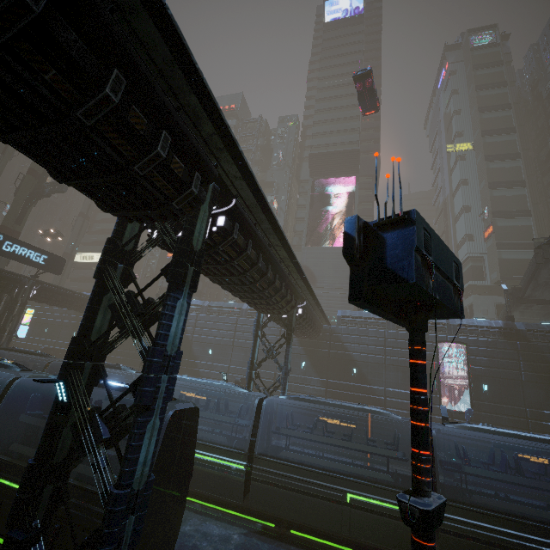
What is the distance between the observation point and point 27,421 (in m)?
10.8

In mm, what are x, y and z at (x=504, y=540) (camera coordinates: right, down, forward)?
(8888, 10322, 10672)

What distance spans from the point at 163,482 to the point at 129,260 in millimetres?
7517

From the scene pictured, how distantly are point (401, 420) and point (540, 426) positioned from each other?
11.4 m

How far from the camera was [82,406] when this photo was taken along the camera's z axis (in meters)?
6.82

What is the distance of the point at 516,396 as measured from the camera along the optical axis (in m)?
25.7

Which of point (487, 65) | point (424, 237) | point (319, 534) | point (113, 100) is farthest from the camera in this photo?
point (487, 65)

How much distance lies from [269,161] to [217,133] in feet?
201

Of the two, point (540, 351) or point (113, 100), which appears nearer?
point (113, 100)

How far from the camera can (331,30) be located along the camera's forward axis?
62250 millimetres

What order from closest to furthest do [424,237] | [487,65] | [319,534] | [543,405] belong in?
[424,237] → [319,534] → [543,405] → [487,65]

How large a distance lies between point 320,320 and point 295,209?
42.8m

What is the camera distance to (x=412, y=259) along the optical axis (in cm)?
414

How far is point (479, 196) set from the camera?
52.1 meters

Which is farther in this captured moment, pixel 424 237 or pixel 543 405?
pixel 543 405

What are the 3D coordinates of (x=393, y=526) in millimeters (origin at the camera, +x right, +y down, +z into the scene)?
(5045, 10733, 11742)

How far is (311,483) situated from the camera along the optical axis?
513 inches

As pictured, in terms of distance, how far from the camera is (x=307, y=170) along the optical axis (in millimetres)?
58281

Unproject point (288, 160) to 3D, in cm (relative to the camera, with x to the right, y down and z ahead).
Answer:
(285, -2455, 5884)

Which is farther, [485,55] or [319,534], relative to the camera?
[485,55]

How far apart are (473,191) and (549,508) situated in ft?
181

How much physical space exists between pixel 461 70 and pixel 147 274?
83.5 meters

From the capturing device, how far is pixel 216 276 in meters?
12.2
